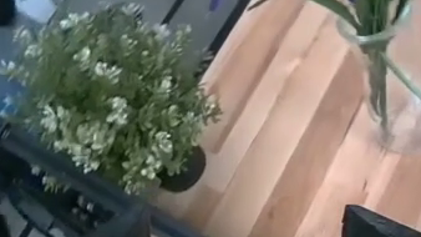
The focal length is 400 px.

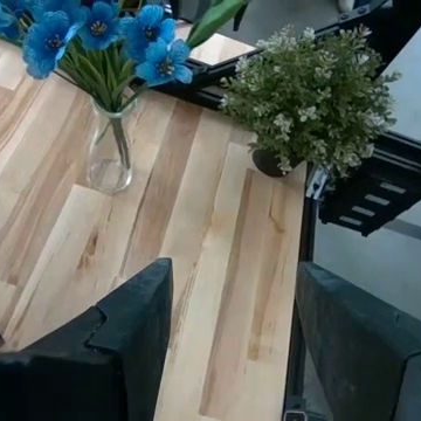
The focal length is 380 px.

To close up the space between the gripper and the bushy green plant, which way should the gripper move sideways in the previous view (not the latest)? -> left
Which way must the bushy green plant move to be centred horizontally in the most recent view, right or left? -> left
